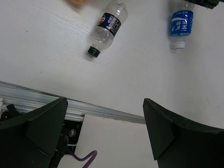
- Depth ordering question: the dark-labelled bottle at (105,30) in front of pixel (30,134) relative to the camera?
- nope
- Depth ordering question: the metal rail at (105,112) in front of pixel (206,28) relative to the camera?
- yep
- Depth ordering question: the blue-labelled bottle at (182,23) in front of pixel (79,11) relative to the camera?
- nope
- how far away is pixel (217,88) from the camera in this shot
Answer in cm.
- About 60.8 centimetres.
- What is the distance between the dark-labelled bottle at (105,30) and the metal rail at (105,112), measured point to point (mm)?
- Just about 241 millimetres.
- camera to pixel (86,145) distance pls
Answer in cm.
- It's 41.5 centimetres away.
